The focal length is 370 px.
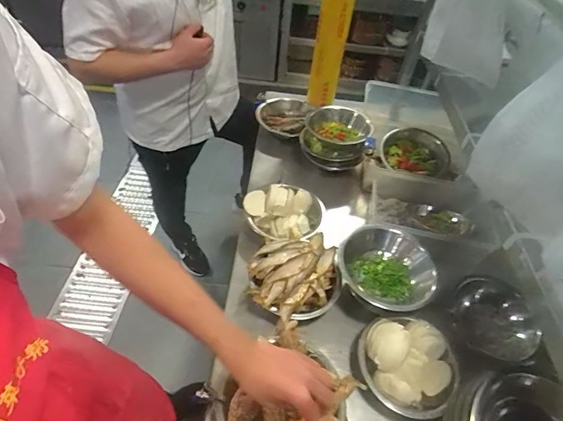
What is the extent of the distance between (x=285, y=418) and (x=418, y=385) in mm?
265

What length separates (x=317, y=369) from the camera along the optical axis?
1.673ft

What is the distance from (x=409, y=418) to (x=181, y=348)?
1031 mm

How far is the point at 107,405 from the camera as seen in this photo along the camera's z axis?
46.9 centimetres

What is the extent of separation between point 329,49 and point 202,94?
16.87 inches

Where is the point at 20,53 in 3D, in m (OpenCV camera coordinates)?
(-0.192, -0.115, 0.275)

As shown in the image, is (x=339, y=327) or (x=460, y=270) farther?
(x=460, y=270)

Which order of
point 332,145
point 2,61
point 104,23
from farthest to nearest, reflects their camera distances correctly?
point 332,145
point 104,23
point 2,61

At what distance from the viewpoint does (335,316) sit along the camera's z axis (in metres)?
0.833

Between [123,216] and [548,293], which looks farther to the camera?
[548,293]

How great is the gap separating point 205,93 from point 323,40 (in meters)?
0.415

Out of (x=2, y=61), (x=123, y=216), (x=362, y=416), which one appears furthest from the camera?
(x=362, y=416)

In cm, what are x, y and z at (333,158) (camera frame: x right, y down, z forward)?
(15.1, -15.1, 108.9)

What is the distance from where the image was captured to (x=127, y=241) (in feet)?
1.439

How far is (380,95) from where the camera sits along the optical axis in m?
1.413

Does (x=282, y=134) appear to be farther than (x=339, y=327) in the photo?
Yes

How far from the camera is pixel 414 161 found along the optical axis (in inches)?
43.51

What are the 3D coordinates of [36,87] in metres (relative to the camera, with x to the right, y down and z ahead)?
(-0.193, -0.097, 0.295)

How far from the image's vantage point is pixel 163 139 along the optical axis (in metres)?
1.204

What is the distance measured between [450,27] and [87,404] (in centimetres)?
121.2

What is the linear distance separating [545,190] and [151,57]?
94.4 centimetres

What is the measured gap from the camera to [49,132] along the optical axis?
31.3 centimetres

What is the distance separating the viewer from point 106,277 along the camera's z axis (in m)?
1.053
